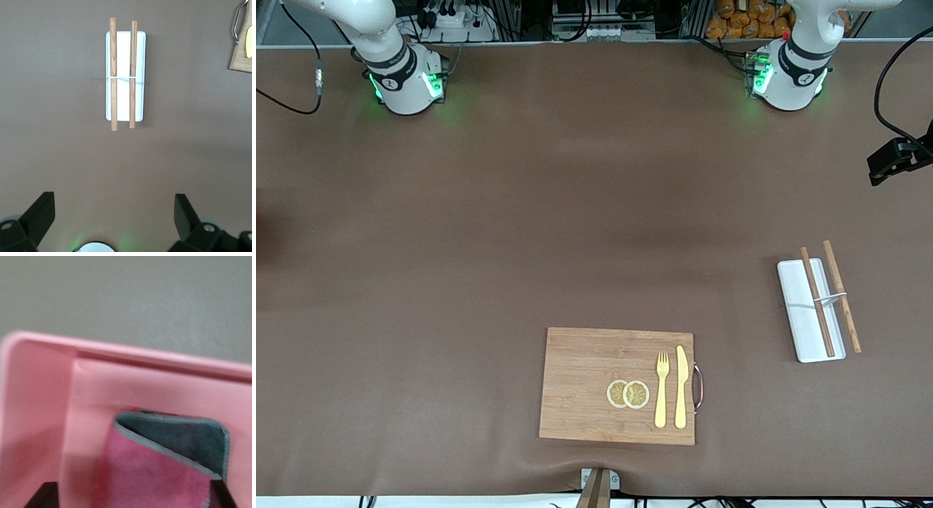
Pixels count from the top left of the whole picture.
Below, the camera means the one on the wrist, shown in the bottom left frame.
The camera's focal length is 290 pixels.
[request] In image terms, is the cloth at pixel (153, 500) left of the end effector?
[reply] no
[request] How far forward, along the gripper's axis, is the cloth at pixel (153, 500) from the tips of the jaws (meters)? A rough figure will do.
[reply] about 0.06 m
